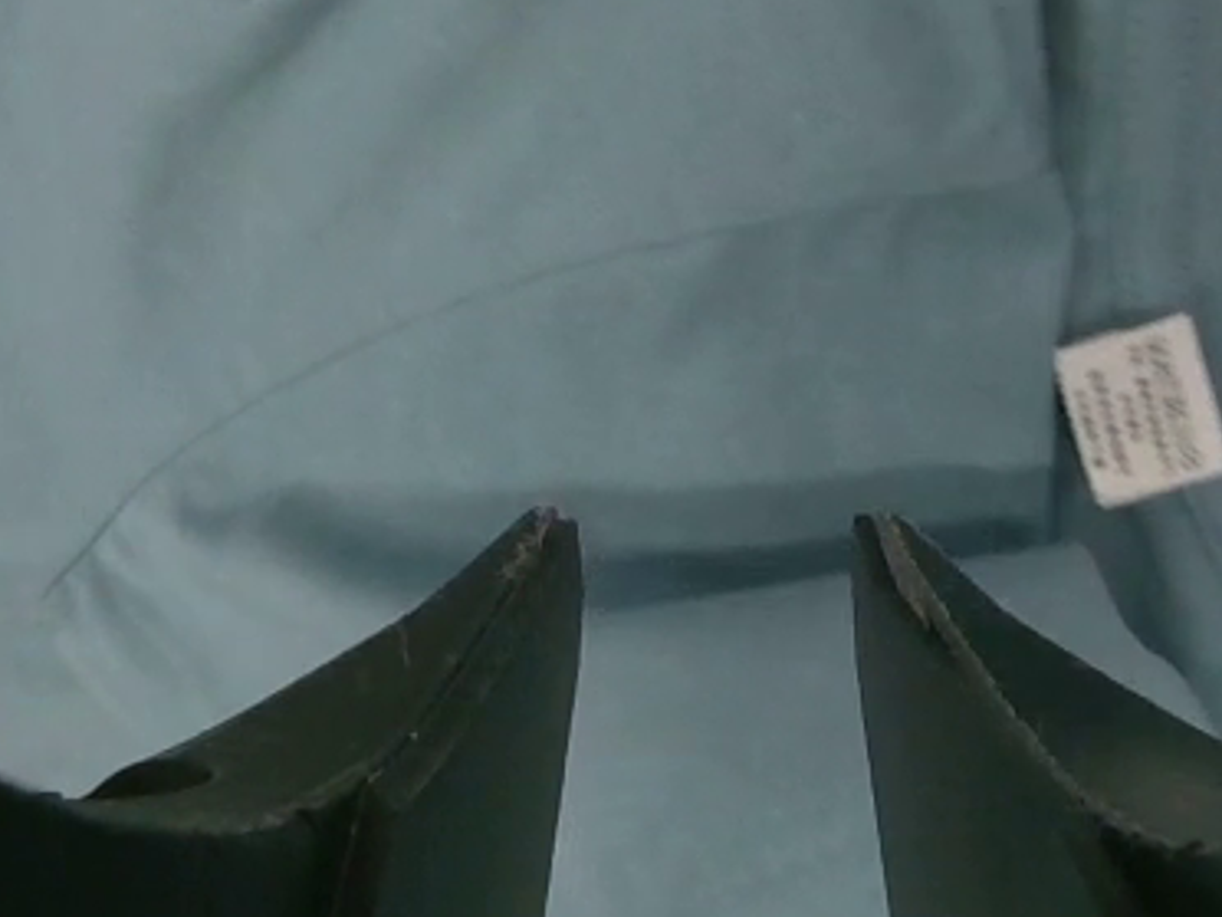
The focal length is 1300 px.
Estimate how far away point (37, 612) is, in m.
0.28
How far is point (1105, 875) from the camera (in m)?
0.05
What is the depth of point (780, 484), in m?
0.22
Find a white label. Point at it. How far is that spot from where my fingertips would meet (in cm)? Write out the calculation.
Where the fingertips would meet: pixel (710, 537), depth ≈ 14.9 cm
White label: pixel (1141, 412), depth ≈ 19.4 cm
Forward = object depth − fingertip depth = 19.4 − 14.9 = 4.5 cm
Right of the fingertips ≈ 6.4 cm
Down from the fingertips ≈ -1.3 cm
Distance = √(forward² + right² + down²) = √(4.5² + 6.4² + (-1.3)²) = 7.9 cm
